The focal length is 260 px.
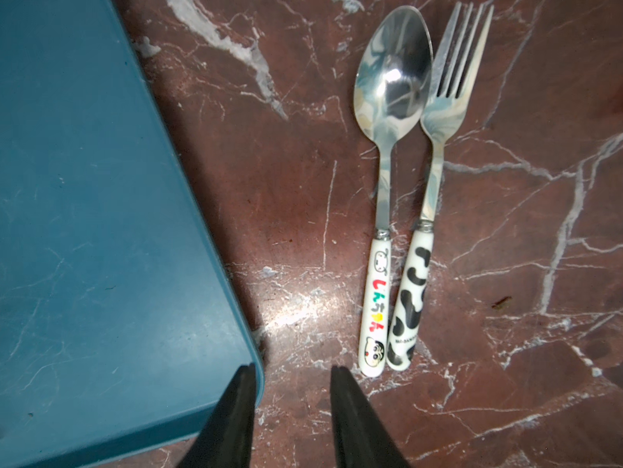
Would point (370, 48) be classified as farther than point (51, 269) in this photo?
No

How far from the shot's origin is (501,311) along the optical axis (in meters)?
0.171

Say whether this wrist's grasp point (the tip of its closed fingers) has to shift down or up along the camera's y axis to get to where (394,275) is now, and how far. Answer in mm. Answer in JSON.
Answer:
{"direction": "up", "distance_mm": 26}

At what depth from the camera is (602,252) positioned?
0.164 meters

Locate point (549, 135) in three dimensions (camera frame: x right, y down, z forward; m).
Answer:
(0.125, -0.048, 0.148)

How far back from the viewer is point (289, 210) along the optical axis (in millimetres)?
153

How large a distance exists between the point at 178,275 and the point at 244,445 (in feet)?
0.339

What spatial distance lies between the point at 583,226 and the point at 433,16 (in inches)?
5.35

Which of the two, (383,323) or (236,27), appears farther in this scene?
(383,323)

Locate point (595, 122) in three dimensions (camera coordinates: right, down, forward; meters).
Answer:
(0.147, -0.054, 0.148)

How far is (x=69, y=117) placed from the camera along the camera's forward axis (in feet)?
0.431

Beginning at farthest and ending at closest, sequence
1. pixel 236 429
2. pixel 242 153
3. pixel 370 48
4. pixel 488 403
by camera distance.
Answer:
pixel 488 403 > pixel 242 153 > pixel 370 48 > pixel 236 429

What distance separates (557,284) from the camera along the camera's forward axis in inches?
6.60

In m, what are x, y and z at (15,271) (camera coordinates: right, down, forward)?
(-0.183, 0.021, 0.148)

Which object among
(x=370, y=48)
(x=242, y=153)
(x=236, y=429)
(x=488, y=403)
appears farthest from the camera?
(x=488, y=403)

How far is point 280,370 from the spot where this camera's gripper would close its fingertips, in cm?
9.0

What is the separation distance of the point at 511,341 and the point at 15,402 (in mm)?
336

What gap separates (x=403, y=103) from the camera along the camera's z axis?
0.130 m

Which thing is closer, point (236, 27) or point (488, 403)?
point (236, 27)

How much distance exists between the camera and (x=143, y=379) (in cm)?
16.9

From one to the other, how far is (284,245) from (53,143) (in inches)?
5.46

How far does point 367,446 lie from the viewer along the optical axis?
6.2 cm

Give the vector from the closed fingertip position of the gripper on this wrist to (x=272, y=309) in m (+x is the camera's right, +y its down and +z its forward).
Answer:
(-0.019, -0.005, 0.071)

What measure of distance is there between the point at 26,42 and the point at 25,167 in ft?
0.199

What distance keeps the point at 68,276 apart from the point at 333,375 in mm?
168

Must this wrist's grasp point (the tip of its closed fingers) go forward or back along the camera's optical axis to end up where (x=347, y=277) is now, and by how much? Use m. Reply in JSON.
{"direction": "forward", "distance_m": 0.068}

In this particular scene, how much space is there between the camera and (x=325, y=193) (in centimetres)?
15.1
